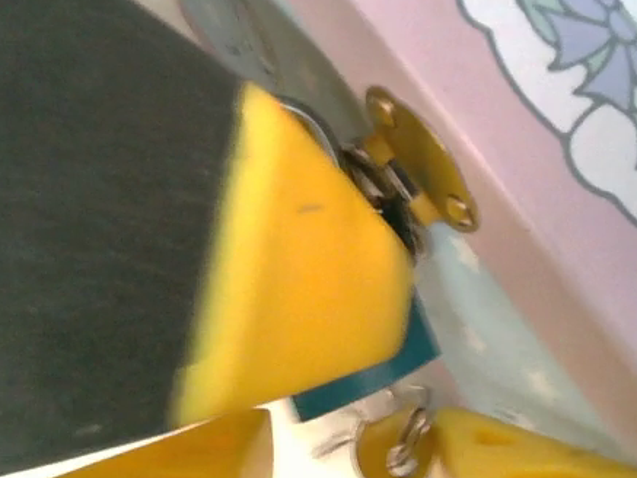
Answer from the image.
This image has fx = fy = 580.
what depth is the pastel-blue cartoon tin box at (583, 156) at 6.7cm or so.
Depth estimate for the surface at (576, 159), please. 6.7cm or so.
How far does the camera sit from the surface at (370, 209)? Approximately 6.9cm.
is the small brass key at (389, 455) further away than 20cm from cam
Write 1 for yes and 0 for no. 0
